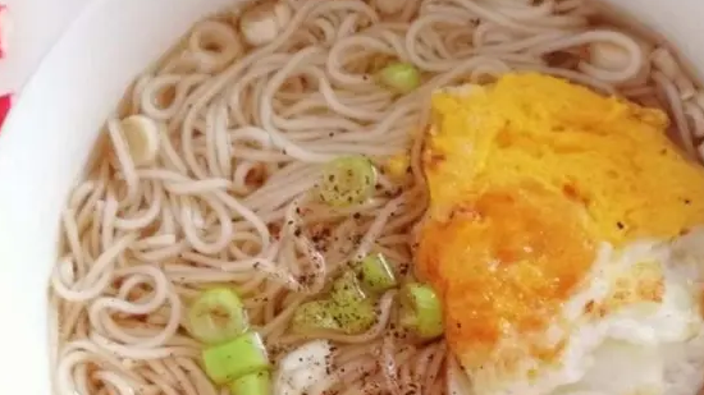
How broad is the egg yolk? (Unit: centimeters)
6.6
Estimate the distance that separates the chopped green onion at pixel (x=338, y=309) and the noodle soup at pixel (x=419, y=316). (Unit: centimeters)
1.9
Grasp planning: width of the chopped green onion at pixel (x=338, y=309)? (Unit: centimeters)
1.2
What does the chopped green onion at pixel (x=338, y=309) measure lengthwise? (Unit: centimeters)
1.9
What distance separates the noodle soup from the camera? (Unit: centimeters)
40.2
